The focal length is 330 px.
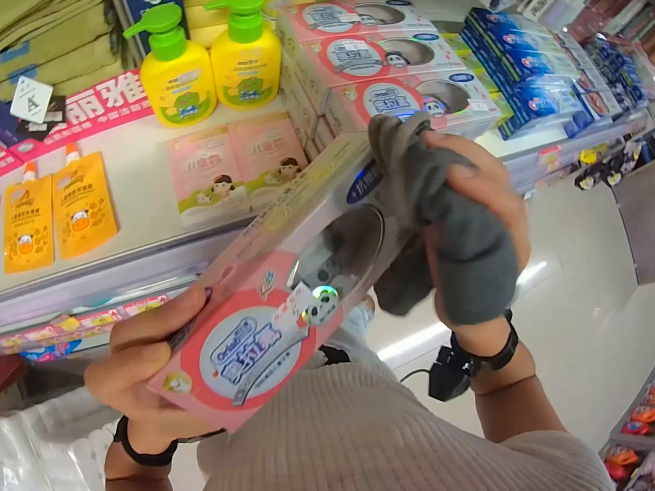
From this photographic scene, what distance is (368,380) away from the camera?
1.155 feet

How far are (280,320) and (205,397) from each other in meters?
0.048

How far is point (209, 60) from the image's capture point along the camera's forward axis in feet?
0.860

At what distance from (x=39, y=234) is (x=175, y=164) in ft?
0.577

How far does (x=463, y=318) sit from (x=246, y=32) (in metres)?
0.270

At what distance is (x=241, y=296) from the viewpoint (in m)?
0.127

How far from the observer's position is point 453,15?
540mm

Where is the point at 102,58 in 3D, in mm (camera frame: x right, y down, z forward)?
(-194, -165, 209)

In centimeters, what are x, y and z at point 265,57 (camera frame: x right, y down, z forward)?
(-5.4, -17.4, 27.0)

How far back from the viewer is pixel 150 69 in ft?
0.764

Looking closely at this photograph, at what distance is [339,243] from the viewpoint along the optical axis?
176 millimetres

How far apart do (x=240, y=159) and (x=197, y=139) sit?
5.2 cm

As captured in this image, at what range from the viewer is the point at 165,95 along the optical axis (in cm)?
26.0

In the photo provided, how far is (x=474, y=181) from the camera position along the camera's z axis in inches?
5.00

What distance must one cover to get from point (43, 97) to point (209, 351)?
28.0 centimetres

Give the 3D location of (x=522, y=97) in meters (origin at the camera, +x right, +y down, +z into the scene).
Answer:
(0.314, -0.223, 0.421)

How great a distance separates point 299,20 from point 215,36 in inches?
3.22

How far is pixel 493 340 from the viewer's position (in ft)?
0.805
